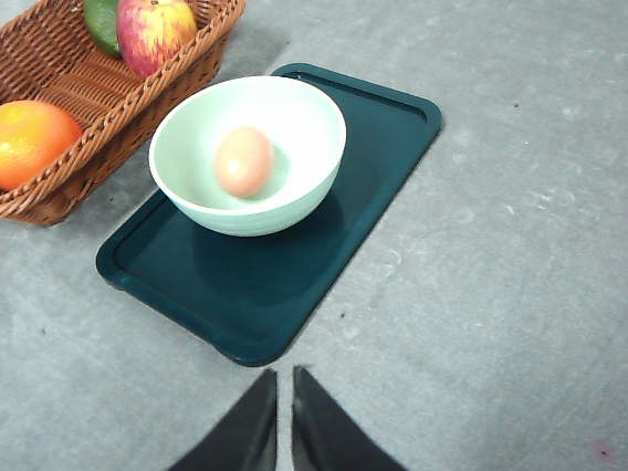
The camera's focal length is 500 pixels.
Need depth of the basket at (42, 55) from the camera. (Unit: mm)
Roughly 476 mm.
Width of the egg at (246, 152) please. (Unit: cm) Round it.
Roughly 4 cm.
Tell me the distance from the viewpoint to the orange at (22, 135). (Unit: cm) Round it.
Roughly 36 cm.
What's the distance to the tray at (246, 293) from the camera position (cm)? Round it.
Roughly 34 cm.
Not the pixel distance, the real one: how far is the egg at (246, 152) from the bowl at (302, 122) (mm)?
Roughly 50 mm.
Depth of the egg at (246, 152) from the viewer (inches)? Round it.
Roughly 14 in.
